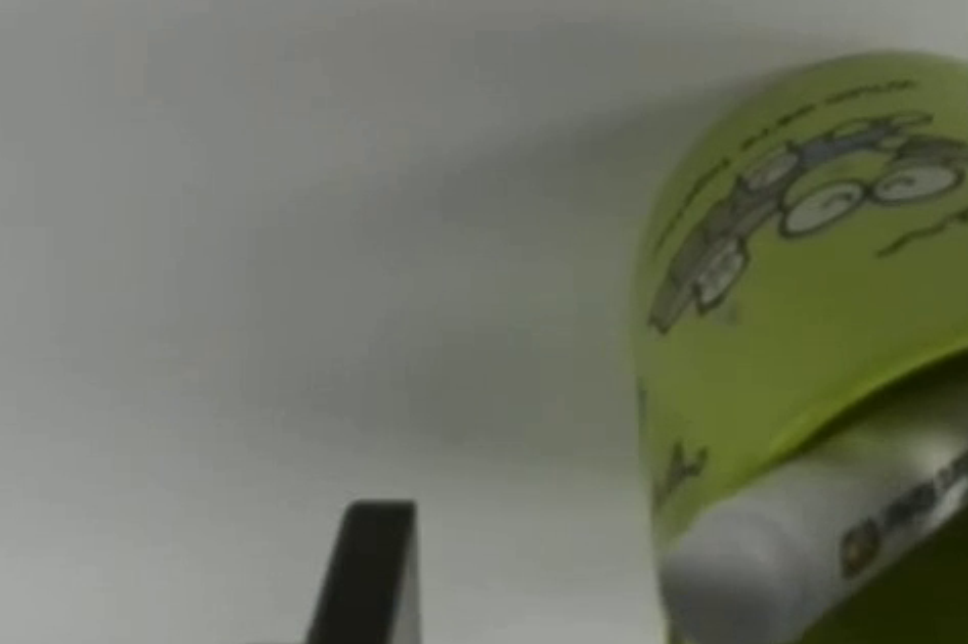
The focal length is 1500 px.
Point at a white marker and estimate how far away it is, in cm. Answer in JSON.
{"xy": [848, 510], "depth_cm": 15.0}
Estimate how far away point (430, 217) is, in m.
0.247
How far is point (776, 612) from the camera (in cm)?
13.8
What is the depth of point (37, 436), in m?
0.266
